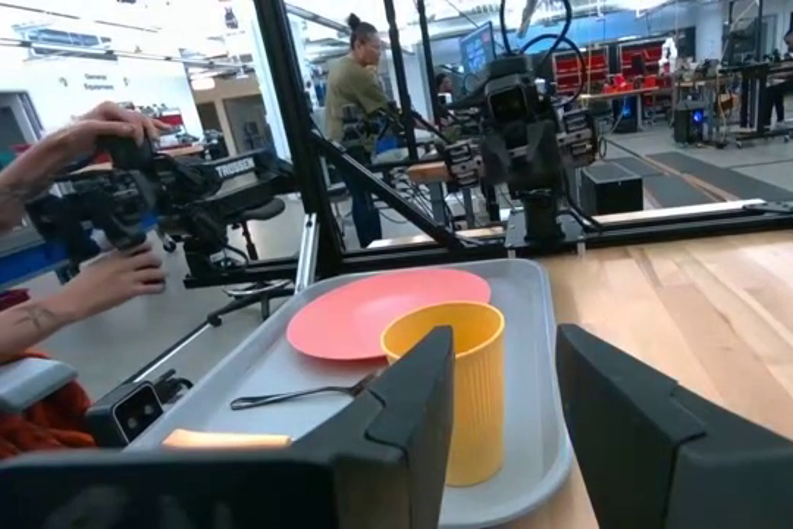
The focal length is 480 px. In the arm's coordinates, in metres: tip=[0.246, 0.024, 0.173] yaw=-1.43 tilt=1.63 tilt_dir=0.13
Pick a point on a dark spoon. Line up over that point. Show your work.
Dark spoon: at (241, 403)
Going straight down, the gripper lands: below the picture
Error right in the picture ≈ -0.248 m
Error up in the picture ≈ 0.285 m
Picture right, in the arm's axes = (cos(yaw), sin(yaw)) = (cos(-1.43), sin(-1.43)) = (0.140, -0.990)
Picture up, in the arm's axes = (-sin(yaw), cos(yaw)) = (0.990, 0.140)
Move = error right × picture right + error up × picture up = -0.248 × (0.140, -0.990) + 0.285 × (0.990, 0.140) = (0.247, 0.285) m
New position = tip + move = (0.246, 0.024) + (0.247, 0.285) = (0.493, 0.309) m
Distance to move = √(0.247² + 0.285²) = 0.377 m
Lined up before the move (within 0.02 m)? 0.377 ≥ 0.02, so no
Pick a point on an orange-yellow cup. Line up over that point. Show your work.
Orange-yellow cup: at (473, 318)
Going straight down, the gripper lands: below the picture
Error right in the picture ≈ -0.018 m
Error up in the picture ≈ 0.206 m
Picture right, in the arm's axes = (cos(yaw), sin(yaw)) = (cos(-1.43), sin(-1.43)) = (0.140, -0.990)
Picture up, in the arm's axes = (-sin(yaw), cos(yaw)) = (0.990, 0.140)
Move = error right × picture right + error up × picture up = -0.018 × (0.140, -0.990) + 0.206 × (0.990, 0.140) = (0.201, 0.047) m
New position = tip + move = (0.246, 0.024) + (0.201, 0.047) = (0.447, 0.071) m
Distance to move = √(0.201² + 0.047²) = 0.206 m
Lined up before the move (within 0.02 m)? 0.206 ≥ 0.02, so no
